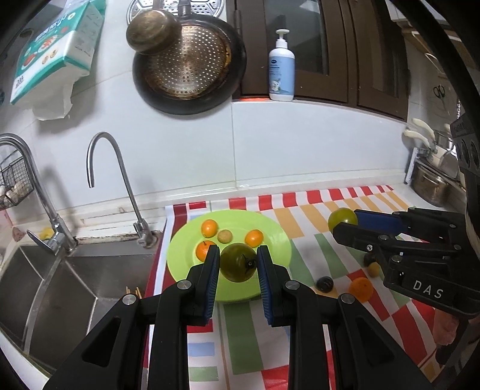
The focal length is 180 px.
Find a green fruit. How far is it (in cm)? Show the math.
Location: (237, 257)
Opposite edges: (238, 242), (238, 282)
Apparent span = 282 - 242 = 40 px
True span ≈ 2.8 cm
Depth = focal length · true span / apparent span = 180 · 2.8 / 40 = 12.6 cm
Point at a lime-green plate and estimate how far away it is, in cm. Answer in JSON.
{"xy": [239, 221], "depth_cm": 38.7}
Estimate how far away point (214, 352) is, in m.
0.176
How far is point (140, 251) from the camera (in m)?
0.357
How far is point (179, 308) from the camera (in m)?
0.062
